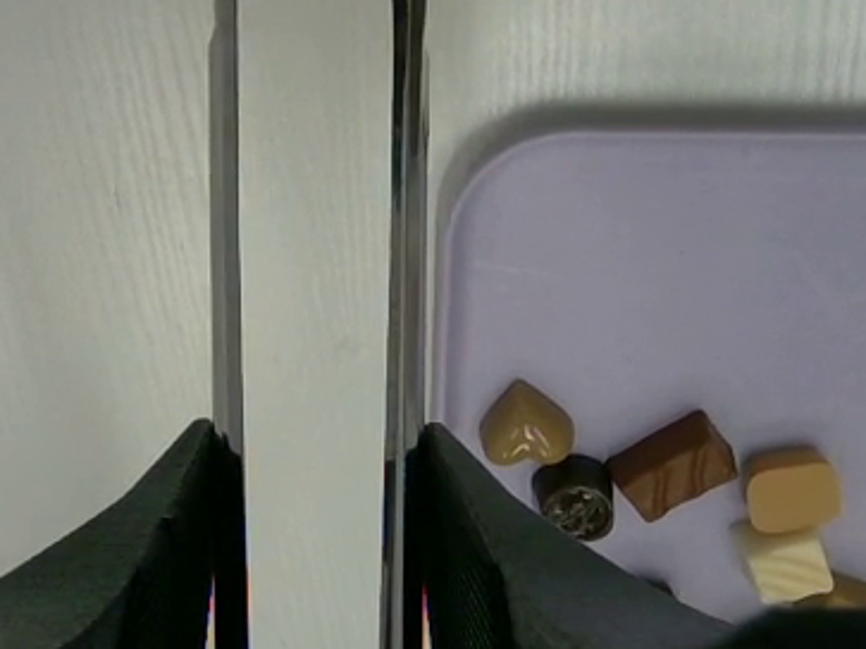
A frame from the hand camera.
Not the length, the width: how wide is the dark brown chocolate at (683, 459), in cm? 2.3 centimetres
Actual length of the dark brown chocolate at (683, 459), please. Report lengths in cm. 3.4 centimetres
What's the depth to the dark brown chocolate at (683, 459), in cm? 29.1 centimetres
